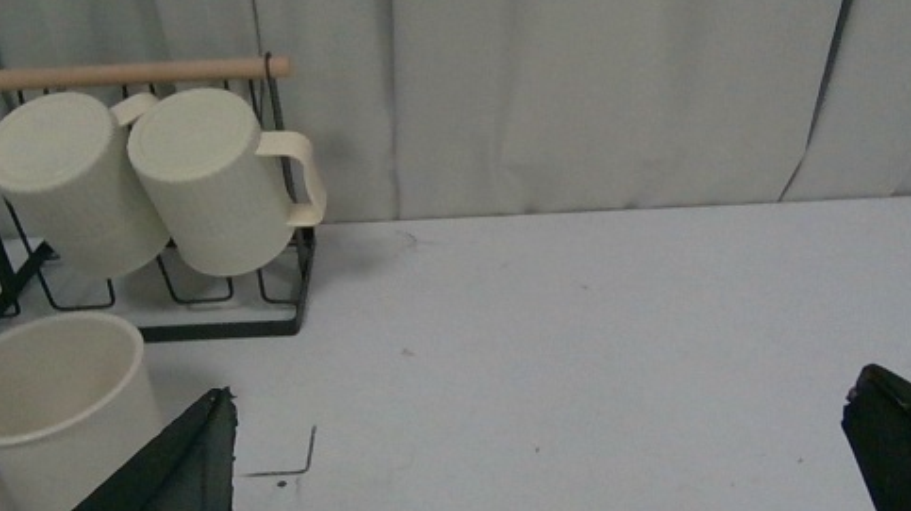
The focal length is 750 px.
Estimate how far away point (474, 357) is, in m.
0.492
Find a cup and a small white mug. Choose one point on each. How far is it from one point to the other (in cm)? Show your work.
Cup: at (204, 153), depth ≈ 41.8 cm
Small white mug: at (57, 159), depth ≈ 41.4 cm
Offset across the image ≈ 8.1 cm
Depth offset = 41.8 - 41.4 = 0.4 cm
Total distance = √(offset across the image² + depth offset²) = √(8.1² + 0.4²) = 8.1 cm
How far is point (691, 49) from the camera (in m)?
0.549
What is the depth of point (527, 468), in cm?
41.3
